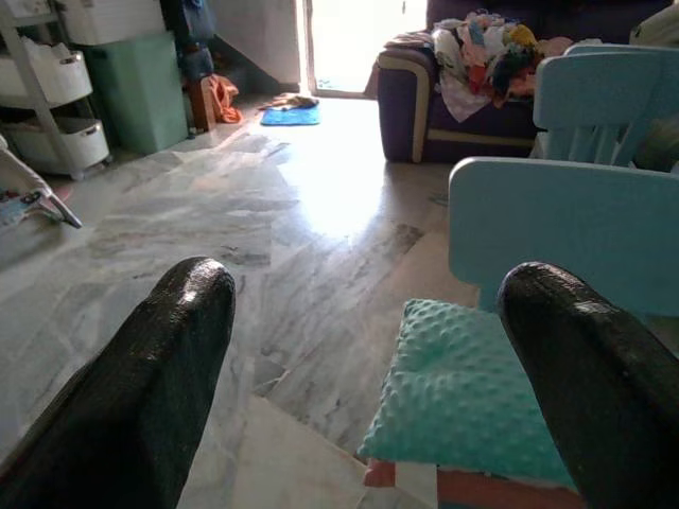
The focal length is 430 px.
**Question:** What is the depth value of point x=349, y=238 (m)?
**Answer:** About 1.614m.

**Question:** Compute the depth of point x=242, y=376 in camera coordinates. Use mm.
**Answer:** The depth is 1100mm.

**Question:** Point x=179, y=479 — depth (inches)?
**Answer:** Estimated at 3.0in.

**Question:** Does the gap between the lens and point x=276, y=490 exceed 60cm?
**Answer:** yes

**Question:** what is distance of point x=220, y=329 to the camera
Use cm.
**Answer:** Estimated at 9.3cm.

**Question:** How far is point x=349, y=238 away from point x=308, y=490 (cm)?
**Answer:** It's about 92.0cm.

